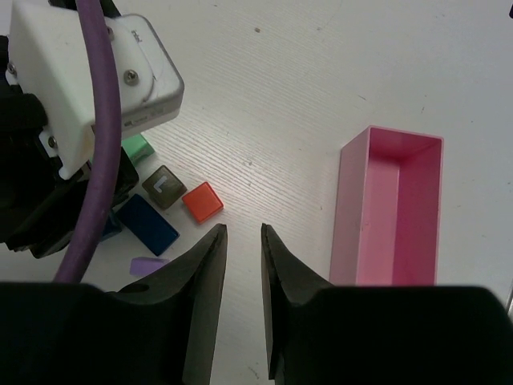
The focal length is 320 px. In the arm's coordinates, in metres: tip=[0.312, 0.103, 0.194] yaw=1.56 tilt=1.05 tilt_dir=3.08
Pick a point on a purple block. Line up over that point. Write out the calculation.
Purple block: at (143, 266)
Going straight down, the gripper lands at: (233, 240)
Error right in the image ≈ -0.084 m
Error up in the image ≈ -0.026 m
Image right, in the arm's axes = (cos(yaw), sin(yaw)) = (cos(1.56), sin(1.56)) = (0.011, 1.000)
Image up, in the arm's axes = (-sin(yaw), cos(yaw)) = (-1.000, 0.011)
Move = error right × image right + error up × image up = -0.084 × (0.011, 1.000) + (-0.026) × (-1.000, 0.011) = (0.025, -0.084) m
New position = tip + move = (0.312, 0.103) + (0.025, -0.084) = (0.337, 0.019) m
Distance to move = √(0.025² + (-0.084)²) = 0.088 m
Already lined up (within 0.02 m)? 0.088 ≥ 0.02, so no
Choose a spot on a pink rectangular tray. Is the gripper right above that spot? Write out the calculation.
Pink rectangular tray: at (387, 216)
Going straight down, the gripper lands at: (233, 240)
Error right in the image ≈ 0.170 m
Error up in the image ≈ 0.029 m
Image right, in the arm's axes = (cos(yaw), sin(yaw)) = (cos(1.56), sin(1.56)) = (0.011, 1.000)
Image up, in the arm's axes = (-sin(yaw), cos(yaw)) = (-1.000, 0.011)
Move = error right × image right + error up × image up = 0.170 × (0.011, 1.000) + 0.029 × (-1.000, 0.011) = (-0.027, 0.170) m
New position = tip + move = (0.312, 0.103) + (-0.027, 0.170) = (0.285, 0.273) m
Distance to move = √((-0.027)² + 0.170²) = 0.172 m
Lined up (within 0.02 m)? 0.172 ≥ 0.02, so no
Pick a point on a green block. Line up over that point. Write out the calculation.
Green block: at (138, 148)
Going straight down, the gripper lands at: (233, 240)
Error right in the image ≈ -0.094 m
Error up in the image ≈ 0.085 m
Image right, in the arm's axes = (cos(yaw), sin(yaw)) = (cos(1.56), sin(1.56)) = (0.011, 1.000)
Image up, in the arm's axes = (-sin(yaw), cos(yaw)) = (-1.000, 0.011)
Move = error right × image right + error up × image up = -0.094 × (0.011, 1.000) + 0.085 × (-1.000, 0.011) = (-0.086, -0.093) m
New position = tip + move = (0.312, 0.103) + (-0.086, -0.093) = (0.226, 0.010) m
Distance to move = √((-0.086)² + (-0.093)²) = 0.127 m
Already lined up (within 0.02 m)? 0.127 ≥ 0.02, so no
